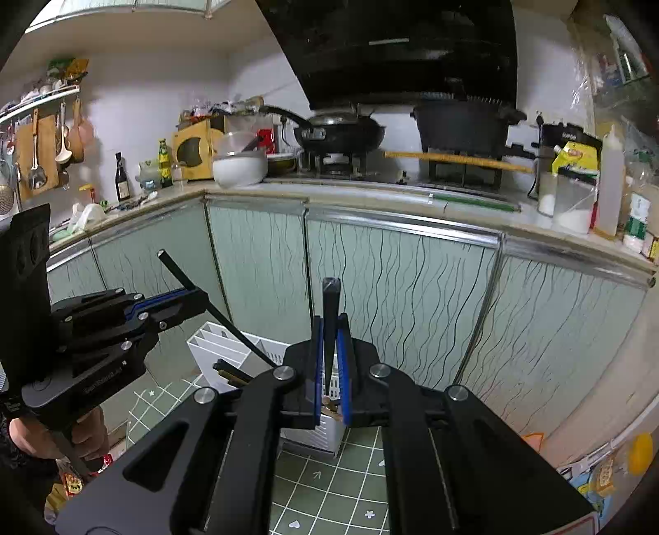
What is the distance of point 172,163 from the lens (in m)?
1.102

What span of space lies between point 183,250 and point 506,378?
3.463 feet

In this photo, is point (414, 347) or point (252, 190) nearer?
point (414, 347)

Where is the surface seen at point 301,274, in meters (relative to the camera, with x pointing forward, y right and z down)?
(0.697, -0.069, 0.030)

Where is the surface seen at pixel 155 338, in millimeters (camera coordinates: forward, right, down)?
(122, -103, 45)

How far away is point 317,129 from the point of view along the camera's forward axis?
680 millimetres

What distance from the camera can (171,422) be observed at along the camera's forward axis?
0.052 meters

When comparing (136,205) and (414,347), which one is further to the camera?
(136,205)

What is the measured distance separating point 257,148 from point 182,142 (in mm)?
662

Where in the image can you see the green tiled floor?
[354,485]

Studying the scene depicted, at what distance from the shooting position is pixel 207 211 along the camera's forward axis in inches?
33.07

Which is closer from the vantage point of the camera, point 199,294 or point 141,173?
point 199,294

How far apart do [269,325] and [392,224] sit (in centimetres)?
60.0

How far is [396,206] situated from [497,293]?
27.0 centimetres

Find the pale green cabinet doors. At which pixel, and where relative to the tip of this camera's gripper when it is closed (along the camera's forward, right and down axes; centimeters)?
(412, 288), offset (40.1, 18.7, 1.9)

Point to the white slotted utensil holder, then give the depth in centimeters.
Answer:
(231, 350), 32.0 centimeters

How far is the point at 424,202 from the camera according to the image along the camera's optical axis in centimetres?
46.1

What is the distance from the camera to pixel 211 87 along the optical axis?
3.795ft

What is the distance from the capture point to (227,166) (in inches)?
27.25

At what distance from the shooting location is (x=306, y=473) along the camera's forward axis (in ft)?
0.972
